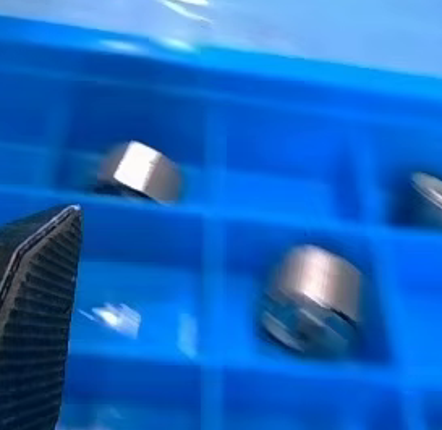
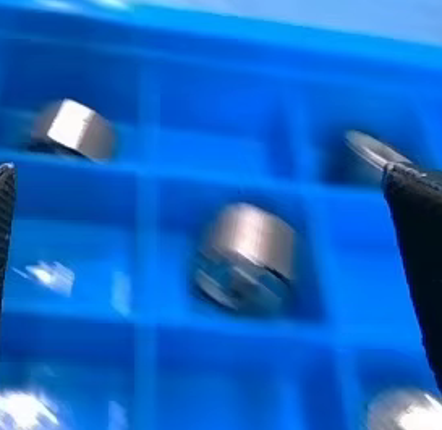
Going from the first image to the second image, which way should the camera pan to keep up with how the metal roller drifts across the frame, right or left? Left.
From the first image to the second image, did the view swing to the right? Yes.
